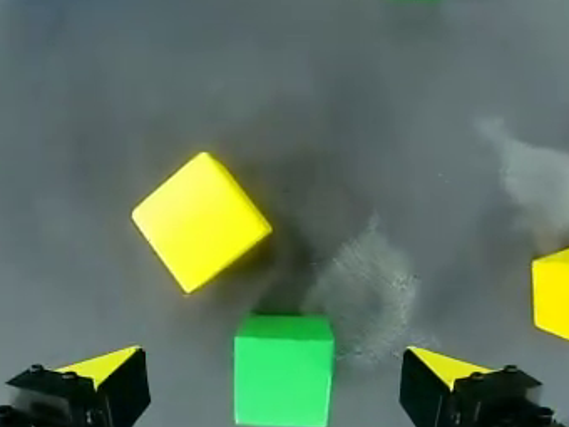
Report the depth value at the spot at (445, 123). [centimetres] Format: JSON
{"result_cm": 12.2}
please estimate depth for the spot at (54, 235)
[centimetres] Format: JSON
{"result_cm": 13.0}
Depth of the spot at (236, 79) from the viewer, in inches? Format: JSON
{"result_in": 5.0}
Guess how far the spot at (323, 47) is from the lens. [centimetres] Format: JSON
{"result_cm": 12.7}
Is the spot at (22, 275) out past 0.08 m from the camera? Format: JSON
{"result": true}
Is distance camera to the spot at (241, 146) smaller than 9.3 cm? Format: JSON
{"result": false}
